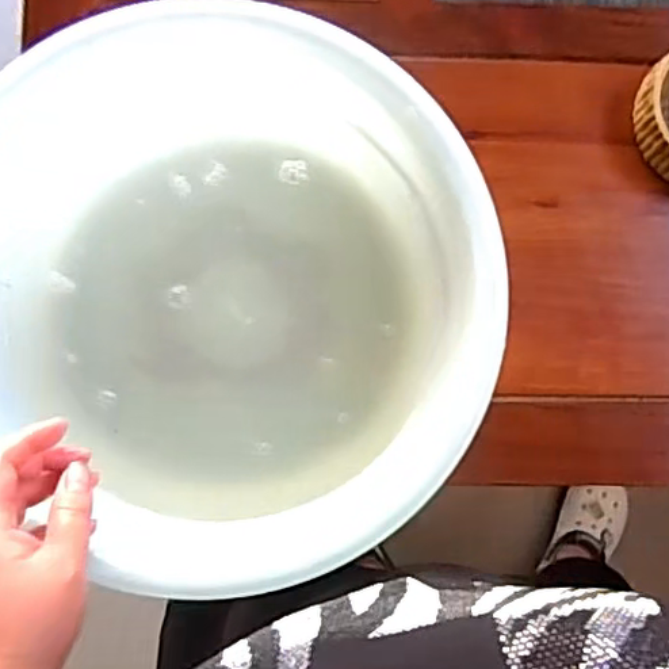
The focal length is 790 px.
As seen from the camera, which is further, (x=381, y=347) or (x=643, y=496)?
(x=643, y=496)

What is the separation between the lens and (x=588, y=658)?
256 millimetres

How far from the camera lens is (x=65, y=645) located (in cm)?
41.8

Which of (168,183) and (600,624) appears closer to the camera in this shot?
(600,624)

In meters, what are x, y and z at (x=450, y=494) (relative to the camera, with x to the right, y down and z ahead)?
(0.179, 0.245, 1.187)

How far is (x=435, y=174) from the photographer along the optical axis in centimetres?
53.0

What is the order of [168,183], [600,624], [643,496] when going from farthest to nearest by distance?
[643,496] → [168,183] → [600,624]

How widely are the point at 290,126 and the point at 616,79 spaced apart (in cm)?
27.1

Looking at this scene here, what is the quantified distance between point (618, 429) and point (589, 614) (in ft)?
1.268

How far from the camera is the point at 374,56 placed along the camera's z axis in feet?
1.683

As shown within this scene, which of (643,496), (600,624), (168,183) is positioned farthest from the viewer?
(643,496)

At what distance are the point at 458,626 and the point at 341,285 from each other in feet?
1.156

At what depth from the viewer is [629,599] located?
28.8 cm

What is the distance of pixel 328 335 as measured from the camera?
0.604 metres

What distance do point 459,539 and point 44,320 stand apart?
781mm

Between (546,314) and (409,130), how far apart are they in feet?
0.660

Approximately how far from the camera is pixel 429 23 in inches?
26.20

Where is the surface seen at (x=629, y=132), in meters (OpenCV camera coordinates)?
(0.247, -0.169, 0.644)

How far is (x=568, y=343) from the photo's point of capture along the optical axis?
2.087 feet

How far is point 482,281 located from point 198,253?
212 millimetres

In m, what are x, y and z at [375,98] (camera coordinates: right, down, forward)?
(0.030, -0.159, 0.536)

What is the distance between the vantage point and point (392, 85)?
51.7 cm

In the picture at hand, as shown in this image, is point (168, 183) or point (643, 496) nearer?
point (168, 183)
